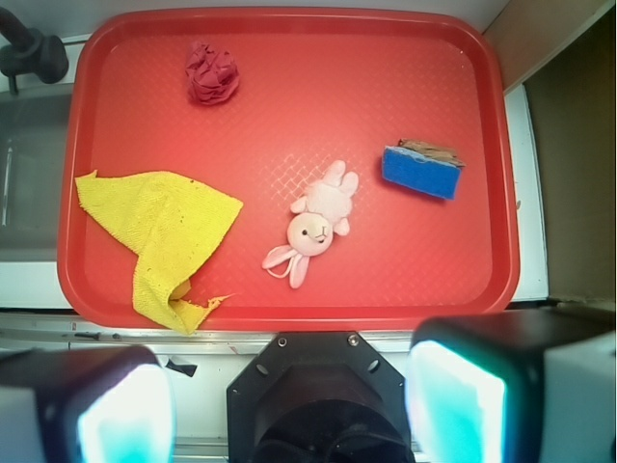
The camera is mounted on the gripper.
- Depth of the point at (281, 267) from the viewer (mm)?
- approx. 284 mm
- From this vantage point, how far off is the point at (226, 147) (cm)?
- approx. 29.7 cm
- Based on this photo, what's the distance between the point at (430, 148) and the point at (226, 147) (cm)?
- approx. 18.9 cm
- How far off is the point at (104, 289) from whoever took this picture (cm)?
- approx. 28.2 cm
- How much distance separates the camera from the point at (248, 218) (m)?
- approx. 0.290 m
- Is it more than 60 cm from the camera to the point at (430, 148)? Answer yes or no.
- no
